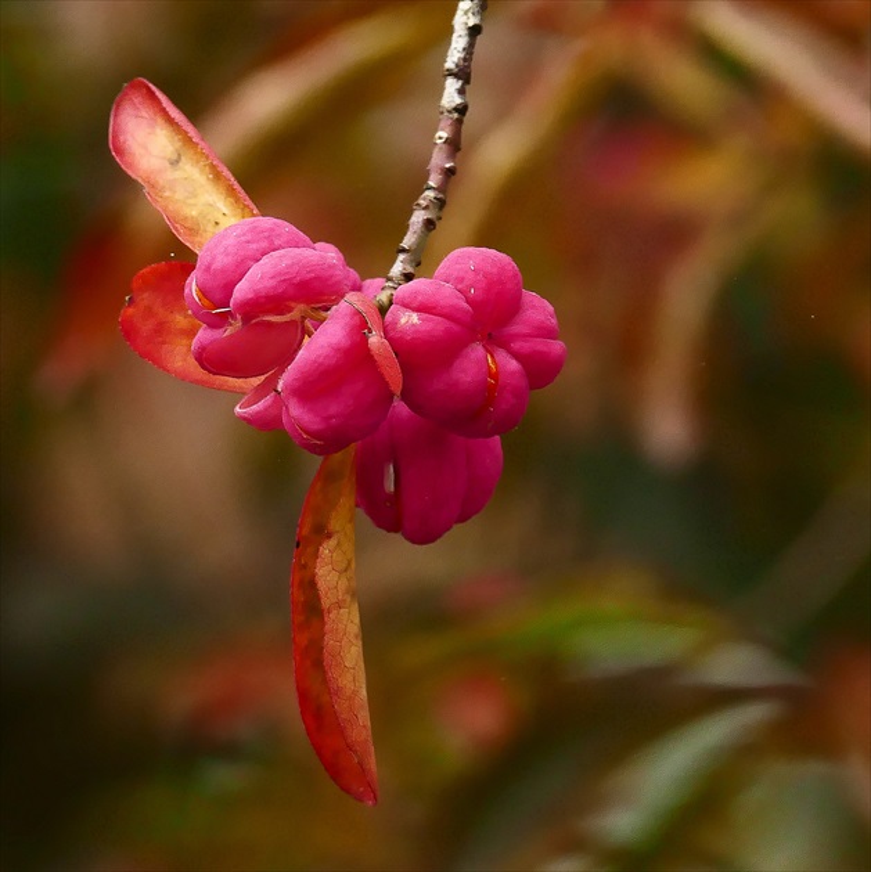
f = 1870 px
> Determine the length of the elongated red leaf at column 333, row 631.
2.4 cm
> If you stretched a string from the pink fruit cluster at column 378, row 364 straight to the elongated red leaf at column 333, row 631, how long would it be?
2.0 cm
